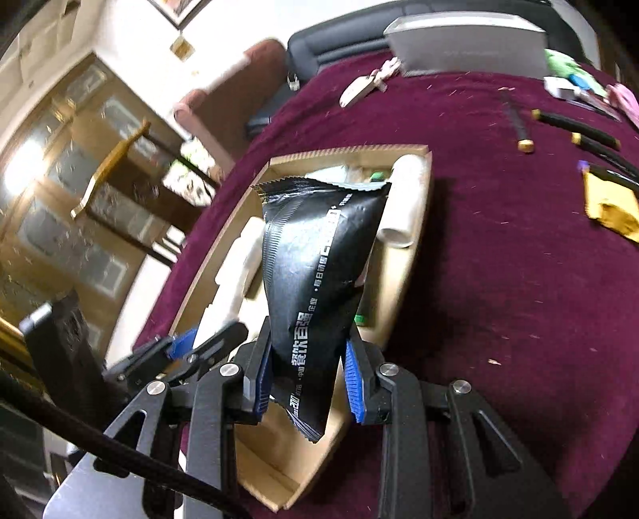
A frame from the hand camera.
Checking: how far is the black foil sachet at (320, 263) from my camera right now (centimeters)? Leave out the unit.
9.0

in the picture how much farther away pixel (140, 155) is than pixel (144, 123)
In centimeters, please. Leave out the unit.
166.0

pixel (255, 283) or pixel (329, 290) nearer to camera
pixel (329, 290)

